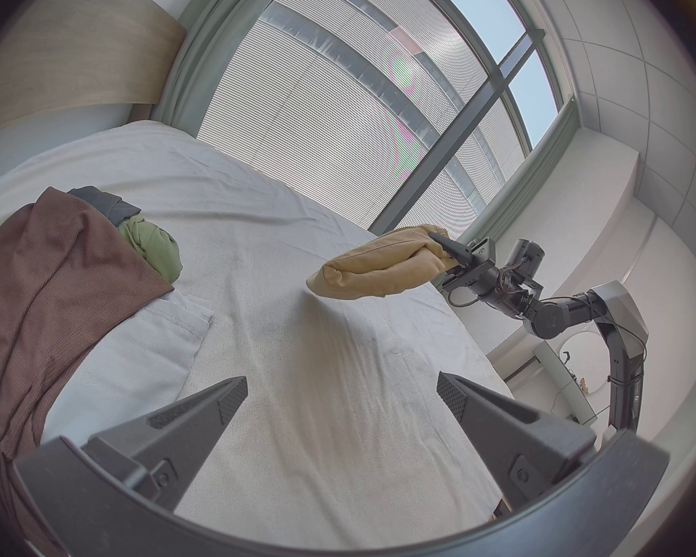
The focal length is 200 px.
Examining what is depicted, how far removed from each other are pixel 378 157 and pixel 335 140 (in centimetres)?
31.0

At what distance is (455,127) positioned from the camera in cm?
116.6

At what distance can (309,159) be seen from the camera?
109.7 centimetres

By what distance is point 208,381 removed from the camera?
0.632ft

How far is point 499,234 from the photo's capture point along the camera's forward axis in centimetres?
175.3

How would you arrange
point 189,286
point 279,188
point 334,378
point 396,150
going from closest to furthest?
point 189,286 < point 334,378 < point 279,188 < point 396,150

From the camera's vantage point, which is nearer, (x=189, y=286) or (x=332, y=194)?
(x=189, y=286)

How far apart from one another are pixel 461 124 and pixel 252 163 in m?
1.433

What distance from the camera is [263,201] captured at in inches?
25.79

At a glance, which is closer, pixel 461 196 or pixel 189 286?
pixel 189 286

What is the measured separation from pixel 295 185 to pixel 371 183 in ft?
1.692

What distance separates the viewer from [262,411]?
0.209 m

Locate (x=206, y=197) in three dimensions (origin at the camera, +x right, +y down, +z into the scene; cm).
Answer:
(-36.6, -21.2, 44.2)

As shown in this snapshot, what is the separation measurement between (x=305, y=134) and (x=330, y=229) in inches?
25.02

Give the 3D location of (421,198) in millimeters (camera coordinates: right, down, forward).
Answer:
(558, -599, 1432)

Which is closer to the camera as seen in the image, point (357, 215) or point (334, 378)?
point (334, 378)

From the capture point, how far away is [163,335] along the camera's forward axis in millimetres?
165

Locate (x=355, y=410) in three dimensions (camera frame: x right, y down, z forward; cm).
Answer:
(1.3, 21.1, 29.3)

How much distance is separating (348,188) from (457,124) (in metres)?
0.942

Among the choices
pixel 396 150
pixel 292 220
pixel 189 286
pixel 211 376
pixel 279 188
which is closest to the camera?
pixel 211 376

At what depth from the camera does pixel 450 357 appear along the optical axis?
0.653 m

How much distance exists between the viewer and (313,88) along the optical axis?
33.21 inches

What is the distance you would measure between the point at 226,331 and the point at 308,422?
0.169m
